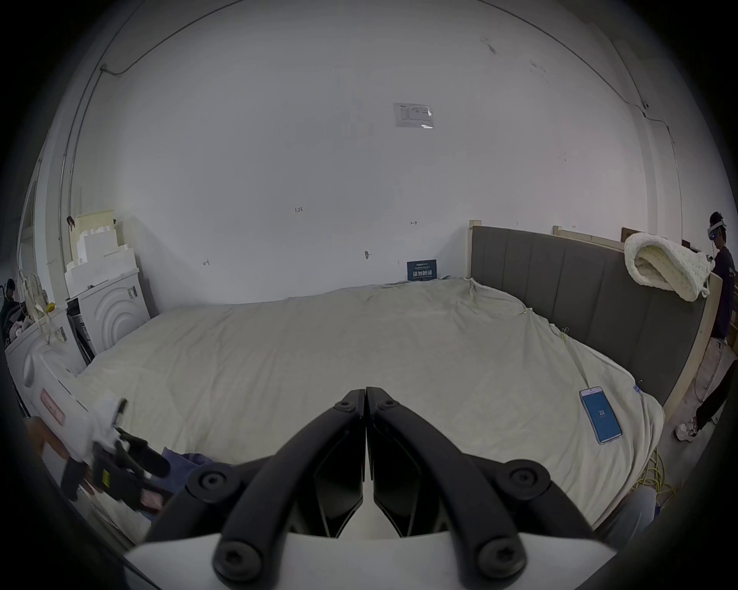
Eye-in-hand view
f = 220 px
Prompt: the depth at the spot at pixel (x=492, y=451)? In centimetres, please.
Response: 27.6 cm

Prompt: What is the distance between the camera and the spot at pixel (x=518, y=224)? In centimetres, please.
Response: 118.5 cm

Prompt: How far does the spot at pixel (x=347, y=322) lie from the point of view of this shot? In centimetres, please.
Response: 78.5 cm

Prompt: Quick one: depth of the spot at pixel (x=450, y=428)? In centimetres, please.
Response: 34.2 cm

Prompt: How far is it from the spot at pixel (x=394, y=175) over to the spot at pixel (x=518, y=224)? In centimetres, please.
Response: 87.9 cm

